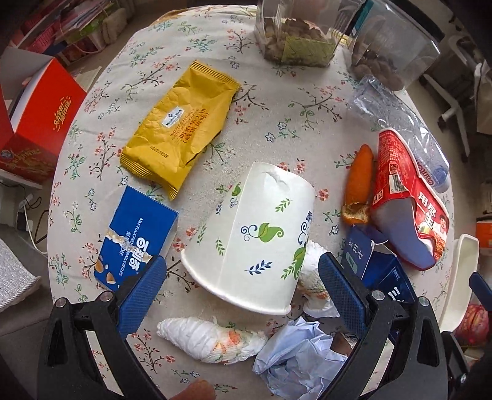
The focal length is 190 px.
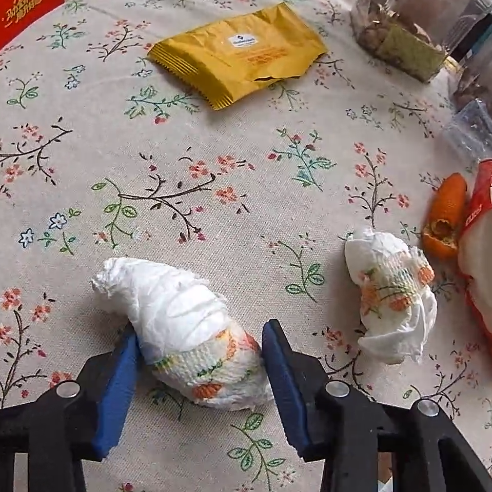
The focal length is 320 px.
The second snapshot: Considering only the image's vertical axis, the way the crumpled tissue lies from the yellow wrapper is down.
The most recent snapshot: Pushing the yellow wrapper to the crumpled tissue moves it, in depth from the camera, closer
